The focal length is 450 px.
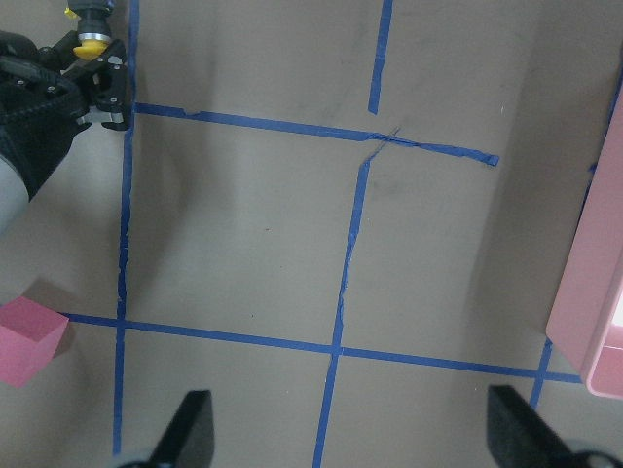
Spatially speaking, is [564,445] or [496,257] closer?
[564,445]

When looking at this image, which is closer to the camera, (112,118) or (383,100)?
(112,118)

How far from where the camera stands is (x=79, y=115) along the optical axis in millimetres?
347

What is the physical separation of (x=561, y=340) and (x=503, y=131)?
22.4 cm

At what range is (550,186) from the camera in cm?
46.8

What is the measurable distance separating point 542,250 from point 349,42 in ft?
0.968

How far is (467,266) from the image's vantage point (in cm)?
48.8

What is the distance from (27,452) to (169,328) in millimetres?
254

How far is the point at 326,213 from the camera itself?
47.9cm

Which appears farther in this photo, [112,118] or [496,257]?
[496,257]

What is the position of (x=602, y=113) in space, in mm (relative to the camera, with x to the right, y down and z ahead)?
(289, -121, 452)

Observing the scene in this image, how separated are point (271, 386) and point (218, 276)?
0.468ft

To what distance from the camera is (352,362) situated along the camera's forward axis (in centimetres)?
51.4

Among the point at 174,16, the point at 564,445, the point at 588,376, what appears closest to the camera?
the point at 564,445

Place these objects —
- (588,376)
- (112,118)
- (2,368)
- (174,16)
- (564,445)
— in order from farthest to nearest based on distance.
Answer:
1. (2,368)
2. (174,16)
3. (588,376)
4. (112,118)
5. (564,445)

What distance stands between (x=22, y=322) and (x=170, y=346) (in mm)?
153

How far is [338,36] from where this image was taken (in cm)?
44.2

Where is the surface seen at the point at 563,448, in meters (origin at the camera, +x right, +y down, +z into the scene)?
(0.062, 0.053, 0.112)

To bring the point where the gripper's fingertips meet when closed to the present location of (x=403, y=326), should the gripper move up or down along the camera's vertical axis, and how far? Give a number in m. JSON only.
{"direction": "down", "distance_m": 0.045}

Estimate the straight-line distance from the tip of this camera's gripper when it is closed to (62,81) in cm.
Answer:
30.4

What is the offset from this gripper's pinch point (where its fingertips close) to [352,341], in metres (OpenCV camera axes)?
(0.032, 0.063, 0.349)

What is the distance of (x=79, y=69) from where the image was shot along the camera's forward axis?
356mm

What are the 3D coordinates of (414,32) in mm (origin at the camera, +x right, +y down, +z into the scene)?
(98, -195, 439)

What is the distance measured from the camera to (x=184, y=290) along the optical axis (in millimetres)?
502

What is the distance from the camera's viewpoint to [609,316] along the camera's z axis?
0.396 meters

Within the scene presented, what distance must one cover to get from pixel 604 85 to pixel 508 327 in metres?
0.266

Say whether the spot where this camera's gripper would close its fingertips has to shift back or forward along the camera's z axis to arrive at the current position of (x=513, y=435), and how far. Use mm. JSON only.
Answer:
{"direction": "back", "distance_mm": 35}
